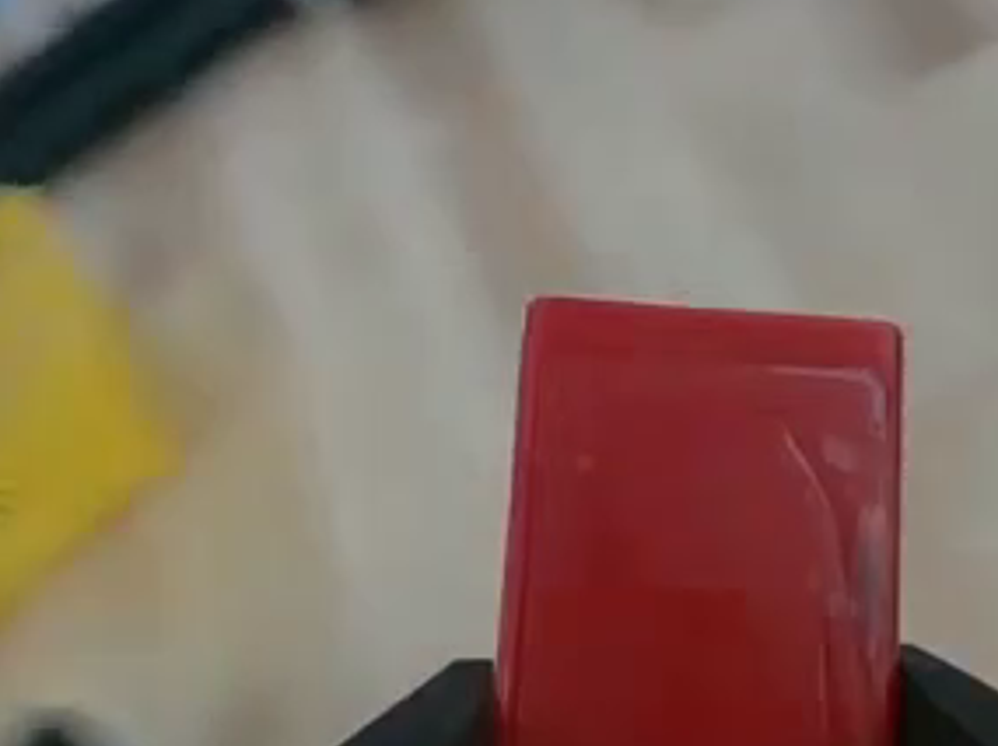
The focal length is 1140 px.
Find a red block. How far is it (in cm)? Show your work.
Location: (702, 649)
Opposite edges: (499, 656), (897, 680)
Apparent size = sqrt((897 - 499)^2 + (680 - 656)^2) = 399 px
True size ≈ 3.4 cm
Distance = focal length * true size / apparent size = 1140 * 3.4 / 399 = 9.7 cm
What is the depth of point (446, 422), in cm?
34.2
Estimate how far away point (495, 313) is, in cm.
35.2
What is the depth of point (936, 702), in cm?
9.1
